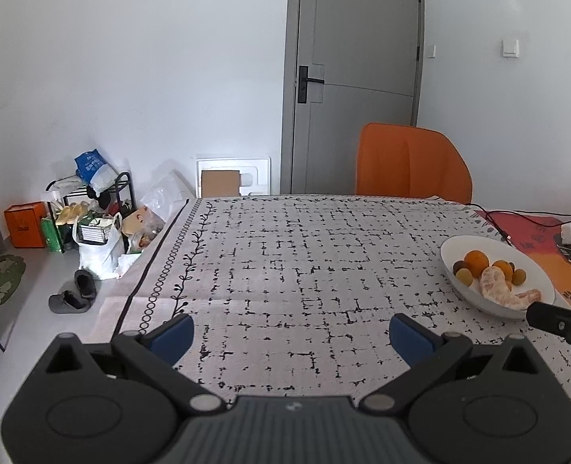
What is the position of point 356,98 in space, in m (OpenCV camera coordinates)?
(0.430, -0.829, 1.673)

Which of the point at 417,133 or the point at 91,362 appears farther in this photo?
the point at 417,133

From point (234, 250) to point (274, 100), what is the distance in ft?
4.77

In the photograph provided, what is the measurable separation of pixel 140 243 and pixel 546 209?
202.4 cm

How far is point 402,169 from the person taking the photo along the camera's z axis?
0.93 meters

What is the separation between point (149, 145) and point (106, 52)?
2.396ft

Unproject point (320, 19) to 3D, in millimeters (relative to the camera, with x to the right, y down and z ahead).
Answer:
(197, -1270, 1428)

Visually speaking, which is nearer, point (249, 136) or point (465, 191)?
point (465, 191)

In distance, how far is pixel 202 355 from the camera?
0.27 metres

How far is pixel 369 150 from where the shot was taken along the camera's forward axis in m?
0.85

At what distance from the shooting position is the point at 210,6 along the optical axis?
1.34 m

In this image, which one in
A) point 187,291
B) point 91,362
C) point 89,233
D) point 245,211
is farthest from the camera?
point 89,233

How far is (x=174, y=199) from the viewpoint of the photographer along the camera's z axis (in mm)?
1618

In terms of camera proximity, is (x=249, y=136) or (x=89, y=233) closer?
(x=89, y=233)

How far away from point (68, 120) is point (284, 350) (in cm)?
212.3

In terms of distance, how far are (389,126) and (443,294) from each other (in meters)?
0.73

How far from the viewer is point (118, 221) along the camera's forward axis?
60.29 inches

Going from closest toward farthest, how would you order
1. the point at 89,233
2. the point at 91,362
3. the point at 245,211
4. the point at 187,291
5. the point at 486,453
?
the point at 486,453
the point at 91,362
the point at 187,291
the point at 245,211
the point at 89,233

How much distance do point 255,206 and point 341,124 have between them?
1.36 meters

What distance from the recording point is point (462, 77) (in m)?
1.20

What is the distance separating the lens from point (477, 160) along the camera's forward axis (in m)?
1.19

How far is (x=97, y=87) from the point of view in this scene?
4.807 feet

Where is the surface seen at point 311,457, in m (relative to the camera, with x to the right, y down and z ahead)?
(0.004, 0.040, 0.042)
